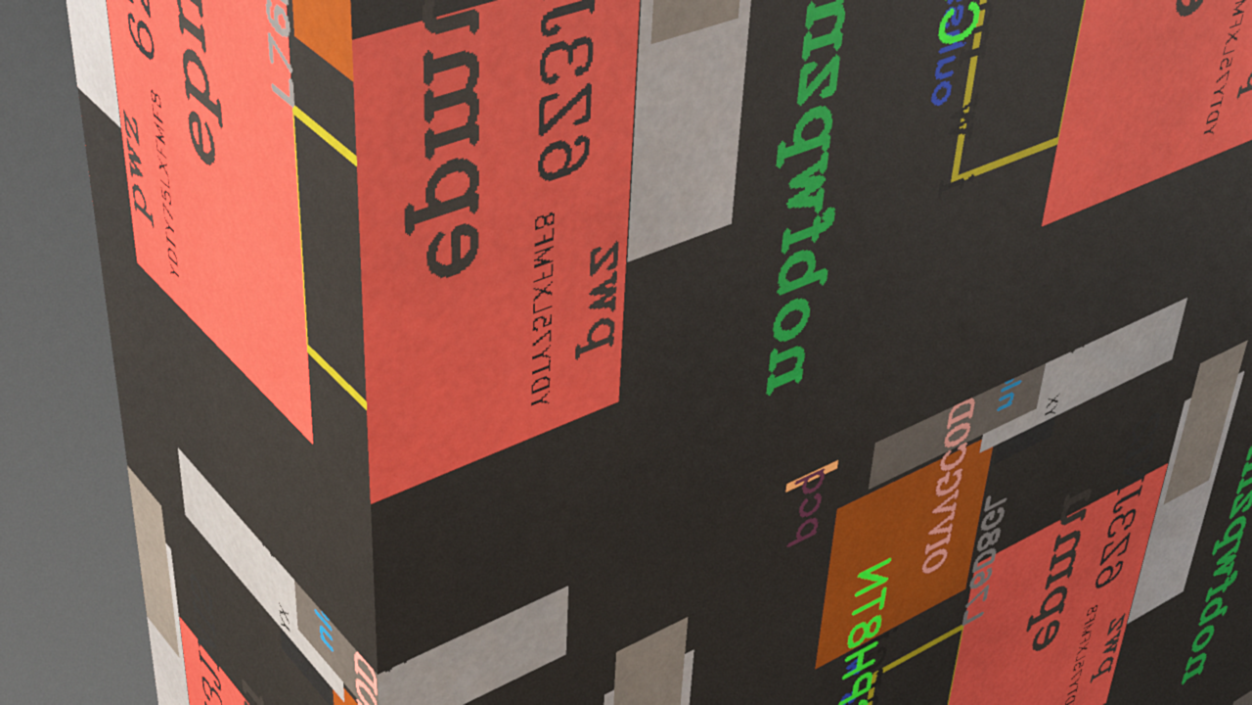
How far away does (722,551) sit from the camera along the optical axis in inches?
7.72

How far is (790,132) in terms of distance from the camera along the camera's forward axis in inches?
6.73

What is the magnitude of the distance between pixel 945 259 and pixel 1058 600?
6.9cm

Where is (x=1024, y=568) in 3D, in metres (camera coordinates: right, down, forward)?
(0.048, 0.026, 0.237)

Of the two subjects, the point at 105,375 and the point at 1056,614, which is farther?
the point at 105,375

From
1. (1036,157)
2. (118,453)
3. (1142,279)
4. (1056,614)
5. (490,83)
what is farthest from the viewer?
(118,453)

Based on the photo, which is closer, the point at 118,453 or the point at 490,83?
the point at 490,83

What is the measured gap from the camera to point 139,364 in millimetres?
199

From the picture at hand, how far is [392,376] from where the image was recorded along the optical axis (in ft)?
0.51

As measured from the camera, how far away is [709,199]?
0.554ft

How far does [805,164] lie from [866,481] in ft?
0.15

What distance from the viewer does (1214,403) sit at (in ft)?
0.81

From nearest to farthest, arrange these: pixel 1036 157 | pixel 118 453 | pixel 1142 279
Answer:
pixel 1036 157, pixel 1142 279, pixel 118 453

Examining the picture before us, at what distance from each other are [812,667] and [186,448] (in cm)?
7.3

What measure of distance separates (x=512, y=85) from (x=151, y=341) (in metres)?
0.06

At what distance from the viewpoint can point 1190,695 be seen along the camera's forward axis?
0.944ft

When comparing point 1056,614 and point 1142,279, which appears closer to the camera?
point 1142,279

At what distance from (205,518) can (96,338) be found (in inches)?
9.91

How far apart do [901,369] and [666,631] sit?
3.5cm

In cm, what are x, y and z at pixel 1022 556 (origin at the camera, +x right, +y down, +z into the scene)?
(4.7, 2.4, 23.5)

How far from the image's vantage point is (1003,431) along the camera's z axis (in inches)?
8.58

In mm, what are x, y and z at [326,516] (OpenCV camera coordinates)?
(-26, 14, 171)

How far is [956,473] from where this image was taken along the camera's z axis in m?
0.22
